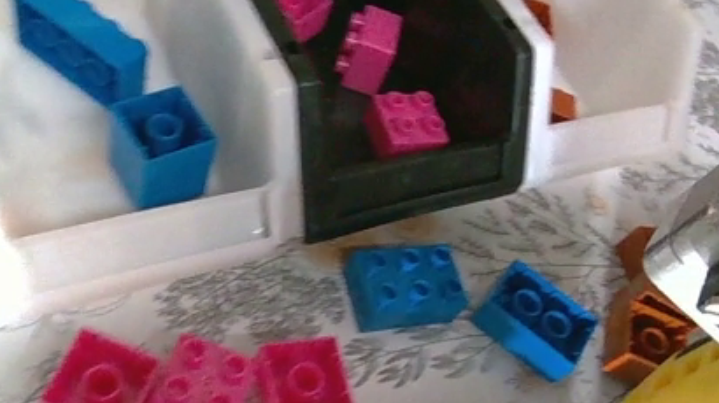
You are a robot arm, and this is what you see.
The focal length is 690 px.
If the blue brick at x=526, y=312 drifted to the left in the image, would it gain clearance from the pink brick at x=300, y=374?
no
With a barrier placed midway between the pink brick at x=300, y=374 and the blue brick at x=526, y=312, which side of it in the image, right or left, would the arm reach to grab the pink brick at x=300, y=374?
left
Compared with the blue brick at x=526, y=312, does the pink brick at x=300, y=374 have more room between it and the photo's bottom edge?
no
